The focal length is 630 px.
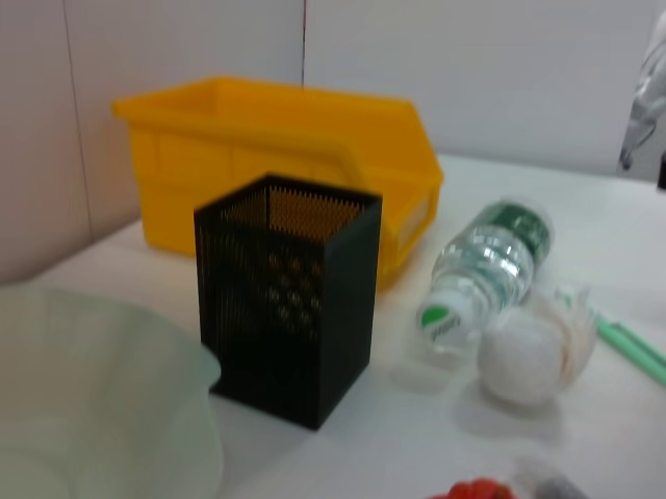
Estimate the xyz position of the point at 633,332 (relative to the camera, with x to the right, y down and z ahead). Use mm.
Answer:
(203, 53, 422)

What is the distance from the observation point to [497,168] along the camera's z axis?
0.74m

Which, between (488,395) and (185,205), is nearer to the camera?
(488,395)

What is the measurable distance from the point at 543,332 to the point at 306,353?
12.4 centimetres

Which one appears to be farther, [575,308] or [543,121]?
[543,121]

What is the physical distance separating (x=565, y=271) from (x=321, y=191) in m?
0.25

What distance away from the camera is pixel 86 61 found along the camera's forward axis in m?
0.48

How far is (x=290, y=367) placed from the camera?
313 mm

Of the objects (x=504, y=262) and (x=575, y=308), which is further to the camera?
(x=504, y=262)

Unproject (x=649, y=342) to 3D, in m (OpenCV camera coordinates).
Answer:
(0.209, 0.059, 0.413)

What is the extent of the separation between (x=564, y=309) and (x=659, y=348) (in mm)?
113

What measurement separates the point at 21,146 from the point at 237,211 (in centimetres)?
20.2

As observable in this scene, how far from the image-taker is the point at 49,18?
1.452ft

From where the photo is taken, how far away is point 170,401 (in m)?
0.29

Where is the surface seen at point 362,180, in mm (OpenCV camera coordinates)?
(24, -46, 402)

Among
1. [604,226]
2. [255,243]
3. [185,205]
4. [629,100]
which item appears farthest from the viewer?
[629,100]

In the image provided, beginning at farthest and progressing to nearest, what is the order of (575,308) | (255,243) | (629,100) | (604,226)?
(629,100)
(604,226)
(575,308)
(255,243)

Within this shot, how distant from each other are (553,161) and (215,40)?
421mm

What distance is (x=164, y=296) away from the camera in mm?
441

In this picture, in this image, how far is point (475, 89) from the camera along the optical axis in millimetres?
768

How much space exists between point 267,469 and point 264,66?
53.9 centimetres

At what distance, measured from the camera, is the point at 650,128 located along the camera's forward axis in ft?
5.81

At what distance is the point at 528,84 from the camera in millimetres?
747
